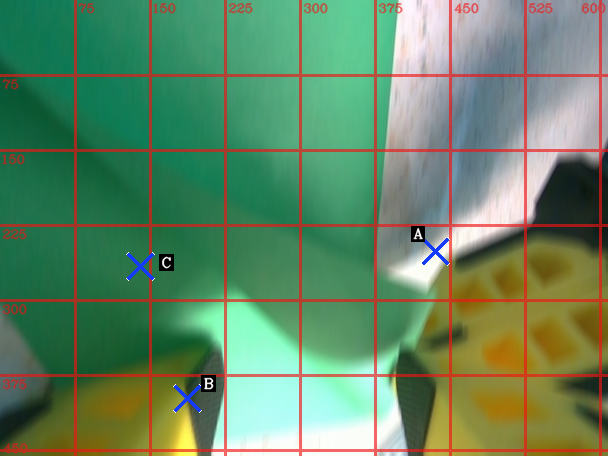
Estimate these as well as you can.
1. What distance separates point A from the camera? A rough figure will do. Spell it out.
one hundred seventy-five millimetres
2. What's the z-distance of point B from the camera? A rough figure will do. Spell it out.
sixty-eight millimetres
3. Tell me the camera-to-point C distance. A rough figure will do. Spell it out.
seventy millimetres
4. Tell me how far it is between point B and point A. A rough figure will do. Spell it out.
one hundred thirty-eight millimetres
